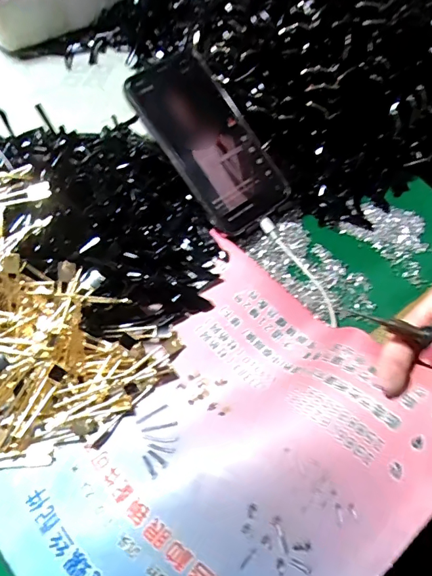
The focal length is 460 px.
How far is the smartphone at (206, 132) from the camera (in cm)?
39.9
